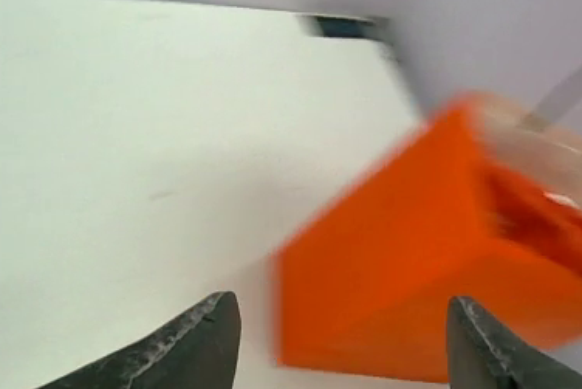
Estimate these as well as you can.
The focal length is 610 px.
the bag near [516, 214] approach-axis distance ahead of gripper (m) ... 0.190
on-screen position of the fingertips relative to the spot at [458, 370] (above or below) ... above
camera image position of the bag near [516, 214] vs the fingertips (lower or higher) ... higher
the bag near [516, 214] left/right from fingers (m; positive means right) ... 0.108
